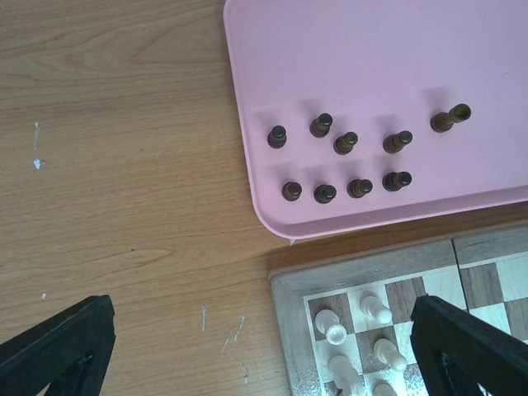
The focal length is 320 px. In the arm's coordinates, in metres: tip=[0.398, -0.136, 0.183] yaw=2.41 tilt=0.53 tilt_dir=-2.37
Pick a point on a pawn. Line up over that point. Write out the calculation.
Pawn: pixel (385, 351)
Going straight down, the gripper lands at: (254, 261)
Offset right in the image ≈ 0.092 m
Offset up in the image ≈ -0.061 m
Image right, in the arm's axes = (cos(yaw), sin(yaw)) = (cos(2.41), sin(2.41)) = (-0.744, 0.668)
Image up, in the arm's axes = (-sin(yaw), cos(yaw)) = (-0.668, -0.744)
Move = offset right × image right + offset up × image up = 0.092 × (-0.744, 0.668) + (-0.061) × (-0.668, -0.744) = (-0.028, 0.107) m
New position = tip + move = (0.398, -0.136) + (-0.028, 0.107) = (0.370, -0.029) m
Distance to move = √((-0.028)² + 0.107²) = 0.111 m
Lined up before moving (within 0.02 m)? 0.111 ≥ 0.02, so no
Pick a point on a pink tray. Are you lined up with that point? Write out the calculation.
Pink tray: pixel (380, 65)
Going straight down, the gripper lands at: (254, 261)
Offset right in the image ≈ 0.107 m
Offset up in the image ≈ 0.166 m
Image right, in the arm's axes = (cos(yaw), sin(yaw)) = (cos(2.41), sin(2.41)) = (-0.744, 0.668)
Image up, in the arm's axes = (-sin(yaw), cos(yaw)) = (-0.668, -0.744)
Move = offset right × image right + offset up × image up = 0.107 × (-0.744, 0.668) + 0.166 × (-0.668, -0.744) = (-0.190, -0.052) m
New position = tip + move = (0.398, -0.136) + (-0.190, -0.052) = (0.208, -0.188) m
Distance to move = √((-0.190)² + (-0.052)²) = 0.197 m
Lined up (within 0.02 m)? 0.197 ≥ 0.02, so no
